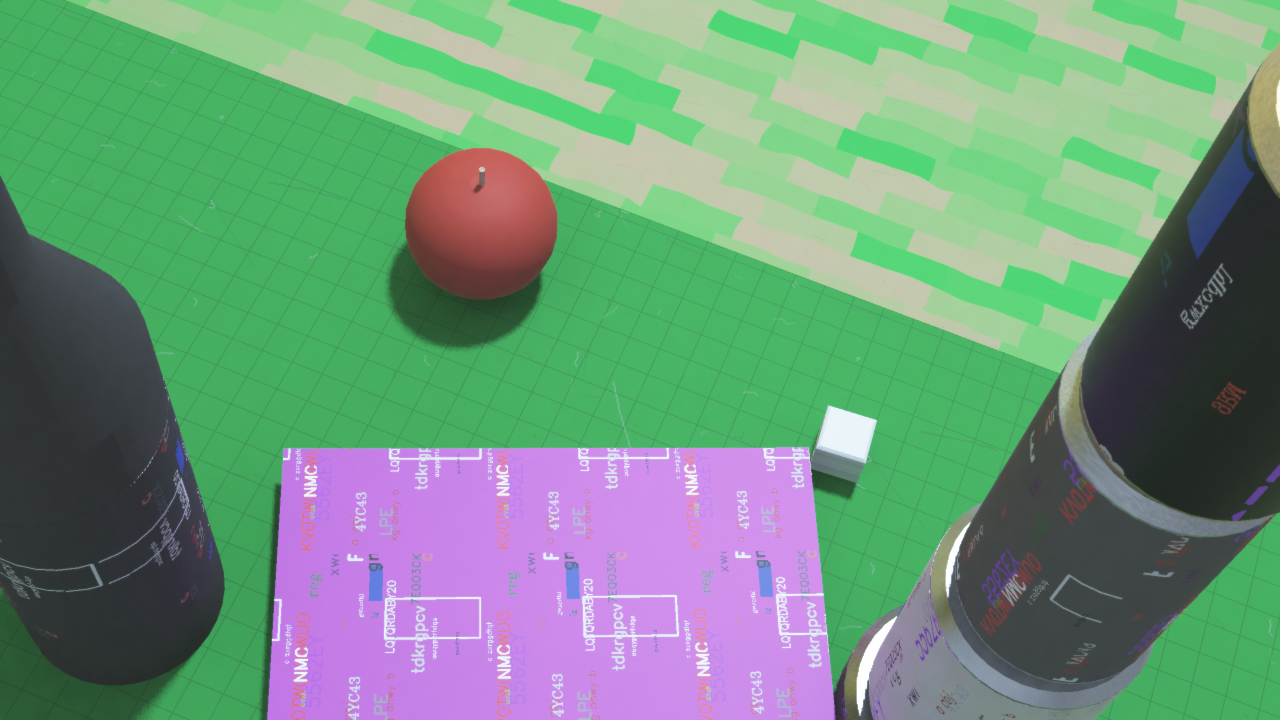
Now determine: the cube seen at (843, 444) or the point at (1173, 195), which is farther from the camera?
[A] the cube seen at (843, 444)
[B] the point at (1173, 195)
B

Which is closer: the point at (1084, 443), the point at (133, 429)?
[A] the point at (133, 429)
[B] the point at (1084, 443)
B

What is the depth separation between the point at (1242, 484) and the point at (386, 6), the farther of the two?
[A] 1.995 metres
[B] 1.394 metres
B

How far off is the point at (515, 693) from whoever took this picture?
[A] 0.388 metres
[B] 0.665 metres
B

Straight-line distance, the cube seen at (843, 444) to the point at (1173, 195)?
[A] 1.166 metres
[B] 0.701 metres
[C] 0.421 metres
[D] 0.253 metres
A

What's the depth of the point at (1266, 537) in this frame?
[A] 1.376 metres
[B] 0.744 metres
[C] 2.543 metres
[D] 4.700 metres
B

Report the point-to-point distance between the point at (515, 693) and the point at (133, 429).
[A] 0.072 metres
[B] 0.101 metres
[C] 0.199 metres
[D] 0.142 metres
C

